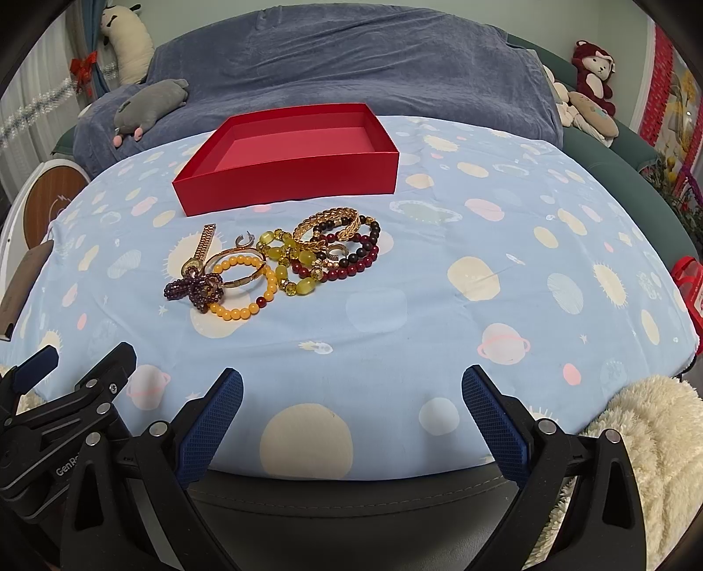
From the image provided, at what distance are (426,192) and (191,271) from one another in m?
0.254

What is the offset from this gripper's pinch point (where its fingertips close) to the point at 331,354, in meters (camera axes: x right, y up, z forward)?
(-0.015, -0.001, 0.040)

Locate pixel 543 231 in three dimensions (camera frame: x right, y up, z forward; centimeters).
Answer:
(22.1, 7.4, 25.4)

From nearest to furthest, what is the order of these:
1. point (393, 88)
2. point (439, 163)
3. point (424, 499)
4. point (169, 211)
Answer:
point (424, 499)
point (169, 211)
point (439, 163)
point (393, 88)

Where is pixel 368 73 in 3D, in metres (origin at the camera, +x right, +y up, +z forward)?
(0.070, 0.988, 0.913)

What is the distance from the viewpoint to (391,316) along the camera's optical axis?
18.7 cm

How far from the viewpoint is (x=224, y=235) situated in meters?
0.241

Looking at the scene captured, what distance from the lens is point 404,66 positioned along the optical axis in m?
0.898

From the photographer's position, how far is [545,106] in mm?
819

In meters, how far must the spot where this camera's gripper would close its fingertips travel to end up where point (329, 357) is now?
0.042

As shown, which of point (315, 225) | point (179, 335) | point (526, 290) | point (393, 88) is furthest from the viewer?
point (393, 88)

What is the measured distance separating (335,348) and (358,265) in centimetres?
7.0

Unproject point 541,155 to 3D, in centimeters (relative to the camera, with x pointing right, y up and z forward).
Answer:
(40.2, 29.9, 42.1)

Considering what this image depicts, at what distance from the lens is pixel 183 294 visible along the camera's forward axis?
0.195 meters

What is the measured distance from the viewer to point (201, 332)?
0.579 feet

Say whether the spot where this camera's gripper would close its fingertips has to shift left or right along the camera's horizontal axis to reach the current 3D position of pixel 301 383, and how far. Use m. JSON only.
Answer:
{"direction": "left", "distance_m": 0.032}

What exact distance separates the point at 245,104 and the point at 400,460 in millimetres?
1120

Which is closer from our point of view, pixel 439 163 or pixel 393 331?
pixel 393 331

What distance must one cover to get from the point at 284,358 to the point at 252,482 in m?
0.082

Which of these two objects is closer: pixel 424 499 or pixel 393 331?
pixel 424 499

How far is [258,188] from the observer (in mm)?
252

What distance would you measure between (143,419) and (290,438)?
0.109 m

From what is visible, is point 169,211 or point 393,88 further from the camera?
point 393,88

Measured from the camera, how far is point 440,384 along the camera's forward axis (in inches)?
6.16

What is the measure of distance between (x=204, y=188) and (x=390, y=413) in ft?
0.881

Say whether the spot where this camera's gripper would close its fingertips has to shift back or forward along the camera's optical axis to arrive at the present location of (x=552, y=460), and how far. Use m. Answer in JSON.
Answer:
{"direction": "back", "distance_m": 0.081}

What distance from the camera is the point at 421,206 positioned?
266mm
